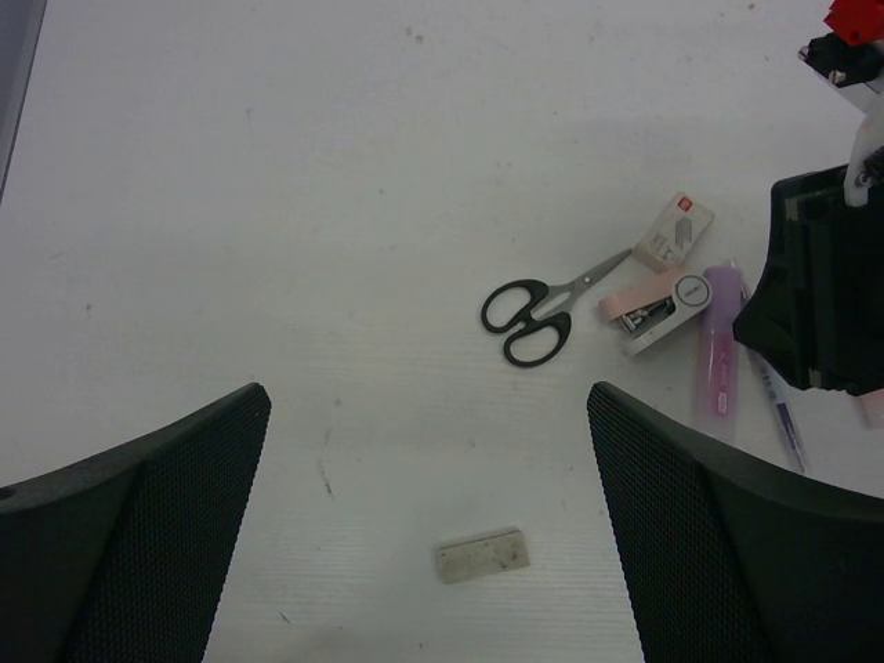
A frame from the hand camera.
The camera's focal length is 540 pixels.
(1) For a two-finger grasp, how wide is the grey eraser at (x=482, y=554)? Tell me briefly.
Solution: I'd put it at 0.9 inches.
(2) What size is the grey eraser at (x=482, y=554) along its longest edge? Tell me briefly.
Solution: It's 2.2 inches long.
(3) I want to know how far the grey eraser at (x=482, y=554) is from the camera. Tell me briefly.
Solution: The grey eraser at (x=482, y=554) sits about 12.8 inches away.
